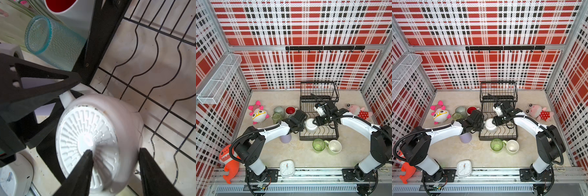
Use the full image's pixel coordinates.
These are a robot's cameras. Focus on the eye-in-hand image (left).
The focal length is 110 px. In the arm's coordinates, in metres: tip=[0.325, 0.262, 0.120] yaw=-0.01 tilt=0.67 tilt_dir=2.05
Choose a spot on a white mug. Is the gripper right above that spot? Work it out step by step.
White mug: pixel (88, 135)
Going straight down, the gripper lands at: (115, 159)
Offset right in the image ≈ -0.023 m
Offset up in the image ≈ 0.018 m
Image right, in the arm's axes = (cos(yaw), sin(yaw)) = (cos(-0.01), sin(-0.01)) = (1.000, -0.010)
Image up, in the arm's axes = (-sin(yaw), cos(yaw)) = (0.010, 1.000)
Move = offset right * image right + offset up * image up = -0.023 * (1.000, -0.010) + 0.018 * (0.010, 1.000) = (-0.023, 0.018) m
Target = tip + move = (0.325, 0.262) + (-0.023, 0.018) = (0.302, 0.280) m
Distance to move = sqrt((-0.023)^2 + 0.018^2) = 0.029 m
Lined up (within 0.02 m)? 0.029 >= 0.02, so no
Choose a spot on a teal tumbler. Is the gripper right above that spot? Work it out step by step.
Teal tumbler: pixel (53, 46)
Going straight down, the gripper lands at: (115, 159)
Offset right in the image ≈ -0.103 m
Offset up in the image ≈ 0.125 m
Image right, in the arm's axes = (cos(yaw), sin(yaw)) = (cos(-0.01), sin(-0.01)) = (1.000, -0.010)
Image up, in the arm's axes = (-sin(yaw), cos(yaw)) = (0.010, 1.000)
Move = offset right * image right + offset up * image up = -0.103 * (1.000, -0.010) + 0.125 * (0.010, 1.000) = (-0.102, 0.126) m
Target = tip + move = (0.325, 0.262) + (-0.102, 0.126) = (0.223, 0.388) m
Distance to move = sqrt((-0.102)^2 + 0.126^2) = 0.162 m
Lined up (within 0.02 m)? 0.162 >= 0.02, so no
